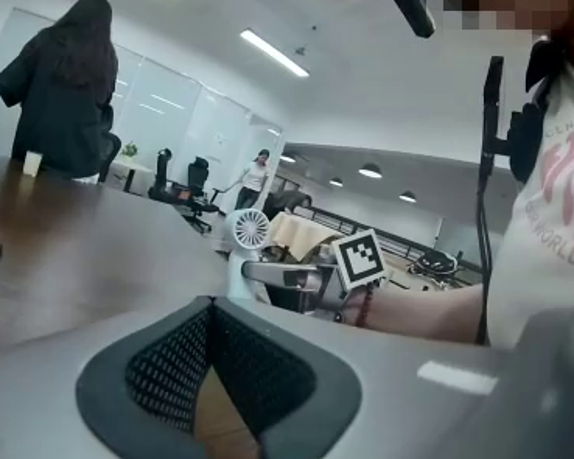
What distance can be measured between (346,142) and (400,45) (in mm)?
1821

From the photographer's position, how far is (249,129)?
14.029 ft

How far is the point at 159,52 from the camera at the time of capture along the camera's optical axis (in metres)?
2.587

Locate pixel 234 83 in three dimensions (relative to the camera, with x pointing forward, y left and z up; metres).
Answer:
(3.677, 0.833, 2.656)

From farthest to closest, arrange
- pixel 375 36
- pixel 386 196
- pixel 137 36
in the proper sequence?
pixel 386 196 > pixel 375 36 > pixel 137 36

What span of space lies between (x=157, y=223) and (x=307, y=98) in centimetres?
500.9

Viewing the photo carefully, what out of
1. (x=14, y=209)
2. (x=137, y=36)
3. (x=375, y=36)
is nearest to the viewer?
(x=14, y=209)

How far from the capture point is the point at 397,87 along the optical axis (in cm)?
351.0

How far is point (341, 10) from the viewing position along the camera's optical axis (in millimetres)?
2576

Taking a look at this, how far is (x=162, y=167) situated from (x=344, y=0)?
3513 mm

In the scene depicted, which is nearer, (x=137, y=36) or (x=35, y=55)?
(x=35, y=55)

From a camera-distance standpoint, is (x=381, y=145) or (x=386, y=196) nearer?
(x=381, y=145)

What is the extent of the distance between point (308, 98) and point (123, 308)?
5.364 meters

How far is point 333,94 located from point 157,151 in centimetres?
355.7

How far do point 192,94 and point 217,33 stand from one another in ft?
4.145

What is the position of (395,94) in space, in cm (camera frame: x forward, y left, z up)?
(353.2, -191.8, 209.3)

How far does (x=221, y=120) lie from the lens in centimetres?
376.9

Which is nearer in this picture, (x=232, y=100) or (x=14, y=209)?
(x=14, y=209)

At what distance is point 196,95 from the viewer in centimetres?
328.0

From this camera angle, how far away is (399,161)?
678.4 centimetres

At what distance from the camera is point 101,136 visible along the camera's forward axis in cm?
75.4

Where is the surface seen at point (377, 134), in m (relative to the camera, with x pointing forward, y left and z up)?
(3.756, -1.544, 1.481)

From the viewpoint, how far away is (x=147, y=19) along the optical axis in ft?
7.345
